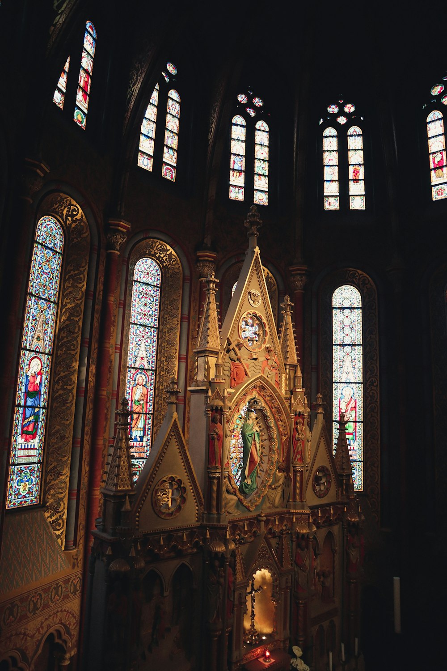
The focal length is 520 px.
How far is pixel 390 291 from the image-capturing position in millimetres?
14156

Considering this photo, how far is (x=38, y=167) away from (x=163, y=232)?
4223 millimetres

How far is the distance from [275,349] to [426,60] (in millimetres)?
10314

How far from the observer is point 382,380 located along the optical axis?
13.7 meters

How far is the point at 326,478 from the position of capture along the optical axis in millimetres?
10258

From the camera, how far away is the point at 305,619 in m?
9.12

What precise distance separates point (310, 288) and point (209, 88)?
20.0 feet

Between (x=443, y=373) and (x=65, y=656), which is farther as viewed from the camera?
(x=443, y=373)

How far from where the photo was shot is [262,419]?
951 cm

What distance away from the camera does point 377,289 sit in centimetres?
1431

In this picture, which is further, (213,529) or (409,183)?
(409,183)

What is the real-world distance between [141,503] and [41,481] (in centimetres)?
346

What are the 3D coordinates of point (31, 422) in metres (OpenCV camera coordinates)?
(-3.67, 1.65, 9.85)

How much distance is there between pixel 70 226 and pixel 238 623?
326 inches

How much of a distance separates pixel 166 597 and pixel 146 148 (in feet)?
33.4

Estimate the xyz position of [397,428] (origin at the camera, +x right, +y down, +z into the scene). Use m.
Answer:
(4.42, 2.35, 13.08)

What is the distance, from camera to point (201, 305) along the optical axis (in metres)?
13.3

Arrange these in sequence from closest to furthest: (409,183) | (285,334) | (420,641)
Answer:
(285,334) < (420,641) < (409,183)

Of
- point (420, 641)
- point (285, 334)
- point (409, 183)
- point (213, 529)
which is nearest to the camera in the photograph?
point (213, 529)

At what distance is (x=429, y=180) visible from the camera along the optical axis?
14.4m

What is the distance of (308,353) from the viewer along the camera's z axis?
14.2m

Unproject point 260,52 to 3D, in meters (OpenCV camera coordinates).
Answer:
(1.07, -8.08, 14.72)

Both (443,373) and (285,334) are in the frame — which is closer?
(285,334)
